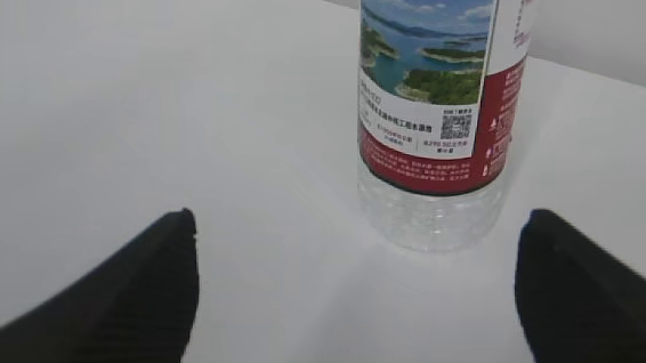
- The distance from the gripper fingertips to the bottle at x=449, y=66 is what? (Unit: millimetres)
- about 79 mm
